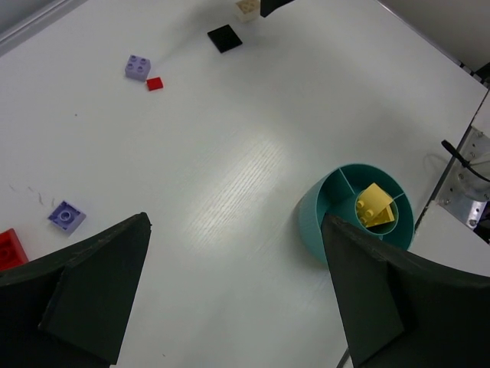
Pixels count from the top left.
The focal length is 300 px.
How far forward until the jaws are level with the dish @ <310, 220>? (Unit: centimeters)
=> ~14.2 centimeters
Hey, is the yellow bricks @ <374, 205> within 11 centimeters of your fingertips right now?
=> no
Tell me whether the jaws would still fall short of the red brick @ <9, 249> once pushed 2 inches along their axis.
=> yes
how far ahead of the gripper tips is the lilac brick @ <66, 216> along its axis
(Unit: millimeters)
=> ~148 millimeters
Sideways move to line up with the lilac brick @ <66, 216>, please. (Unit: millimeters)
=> left 239 millimeters
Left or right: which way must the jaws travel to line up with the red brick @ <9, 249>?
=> left
